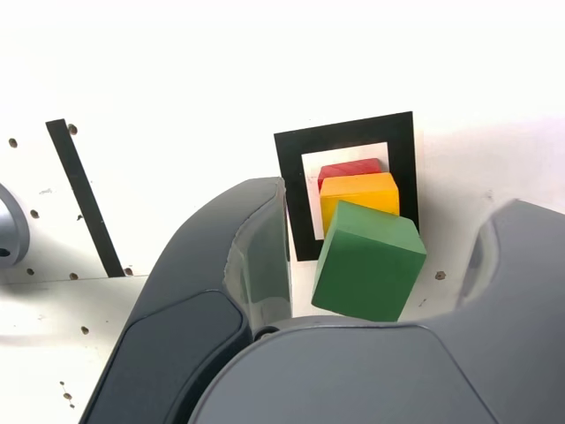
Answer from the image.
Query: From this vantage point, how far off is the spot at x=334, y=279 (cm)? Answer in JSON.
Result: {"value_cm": 15.5}
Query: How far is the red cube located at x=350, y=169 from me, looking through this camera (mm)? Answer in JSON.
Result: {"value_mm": 237}
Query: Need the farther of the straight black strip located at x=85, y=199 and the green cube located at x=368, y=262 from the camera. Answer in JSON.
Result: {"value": "straight black strip"}
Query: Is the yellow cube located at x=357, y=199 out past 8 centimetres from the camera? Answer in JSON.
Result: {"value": true}
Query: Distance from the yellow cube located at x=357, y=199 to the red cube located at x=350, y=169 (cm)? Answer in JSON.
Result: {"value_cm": 6.3}
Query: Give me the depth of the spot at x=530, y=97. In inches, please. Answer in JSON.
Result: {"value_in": 8.5}
